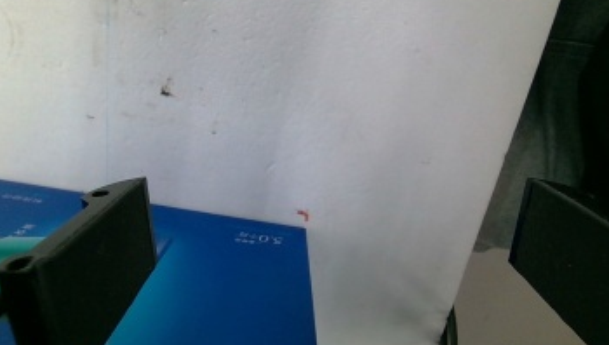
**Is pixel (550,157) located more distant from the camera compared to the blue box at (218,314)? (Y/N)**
Y.

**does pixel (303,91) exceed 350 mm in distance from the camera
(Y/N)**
N.

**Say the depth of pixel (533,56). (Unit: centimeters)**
Around 26.9 cm.

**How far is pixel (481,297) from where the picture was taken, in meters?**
Around 1.068 m.

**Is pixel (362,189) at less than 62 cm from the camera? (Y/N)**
Y.

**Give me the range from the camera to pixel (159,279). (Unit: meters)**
Around 0.202 m.

